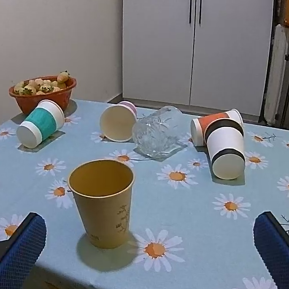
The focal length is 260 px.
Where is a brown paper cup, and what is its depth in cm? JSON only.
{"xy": [103, 204], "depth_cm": 24.2}
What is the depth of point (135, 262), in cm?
26.9
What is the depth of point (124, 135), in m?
0.518
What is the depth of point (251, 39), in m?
1.475
